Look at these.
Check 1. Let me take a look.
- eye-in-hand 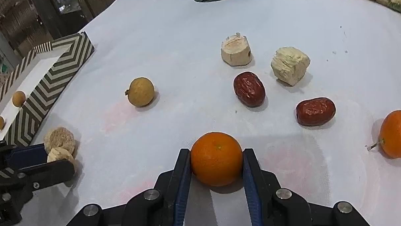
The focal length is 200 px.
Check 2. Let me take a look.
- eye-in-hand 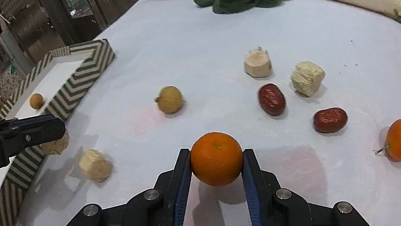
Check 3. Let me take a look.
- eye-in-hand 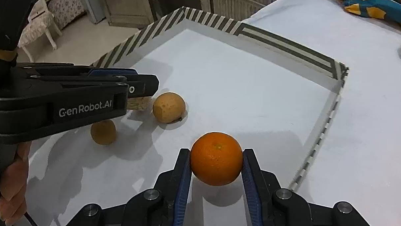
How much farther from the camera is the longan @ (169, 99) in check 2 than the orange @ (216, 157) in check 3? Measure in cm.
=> 7.3
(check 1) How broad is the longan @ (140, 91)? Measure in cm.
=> 2.6
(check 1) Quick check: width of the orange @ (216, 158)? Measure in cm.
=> 2.9
